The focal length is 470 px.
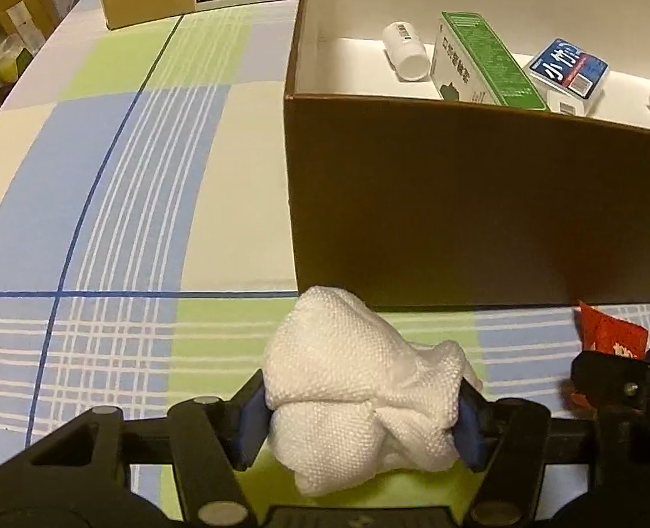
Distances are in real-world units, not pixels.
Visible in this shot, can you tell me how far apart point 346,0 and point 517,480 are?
347 millimetres

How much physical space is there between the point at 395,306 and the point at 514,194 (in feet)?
0.289

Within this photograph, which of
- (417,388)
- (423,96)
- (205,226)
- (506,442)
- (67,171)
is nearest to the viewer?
(506,442)

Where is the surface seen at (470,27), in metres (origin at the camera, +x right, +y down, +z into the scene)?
(0.091, -0.154, 0.265)

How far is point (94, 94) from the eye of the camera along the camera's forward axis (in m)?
0.317

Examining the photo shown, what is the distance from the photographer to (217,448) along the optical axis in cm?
8.1

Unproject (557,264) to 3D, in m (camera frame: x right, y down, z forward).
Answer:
(0.101, 0.000, 0.185)

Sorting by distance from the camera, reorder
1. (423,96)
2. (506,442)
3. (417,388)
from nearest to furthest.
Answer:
(506,442) < (417,388) < (423,96)

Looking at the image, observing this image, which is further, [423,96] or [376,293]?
[423,96]

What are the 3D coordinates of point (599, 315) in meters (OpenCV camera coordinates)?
(0.132, 0.025, 0.198)

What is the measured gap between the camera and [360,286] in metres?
0.202

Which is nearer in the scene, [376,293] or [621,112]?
[376,293]

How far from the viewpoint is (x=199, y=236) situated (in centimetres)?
24.4

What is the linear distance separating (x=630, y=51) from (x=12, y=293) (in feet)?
1.661

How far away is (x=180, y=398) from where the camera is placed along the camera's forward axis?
196mm

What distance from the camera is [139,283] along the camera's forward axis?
229 millimetres

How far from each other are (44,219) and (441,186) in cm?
23.5

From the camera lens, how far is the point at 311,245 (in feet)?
0.583

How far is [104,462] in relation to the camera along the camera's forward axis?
7.3cm

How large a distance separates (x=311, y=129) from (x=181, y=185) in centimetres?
15.6

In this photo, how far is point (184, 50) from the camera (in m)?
0.345

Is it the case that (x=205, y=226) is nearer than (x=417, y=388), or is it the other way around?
(x=417, y=388)

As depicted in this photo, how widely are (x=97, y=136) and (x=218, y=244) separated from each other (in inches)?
5.44
